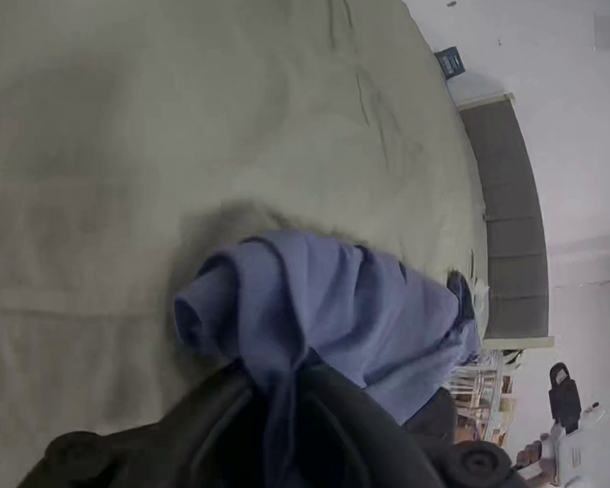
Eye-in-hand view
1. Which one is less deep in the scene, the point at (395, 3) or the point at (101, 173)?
The point at (101, 173)
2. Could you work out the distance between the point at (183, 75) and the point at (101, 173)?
~49mm
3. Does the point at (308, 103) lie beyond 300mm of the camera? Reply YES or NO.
NO
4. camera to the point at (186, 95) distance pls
~87mm
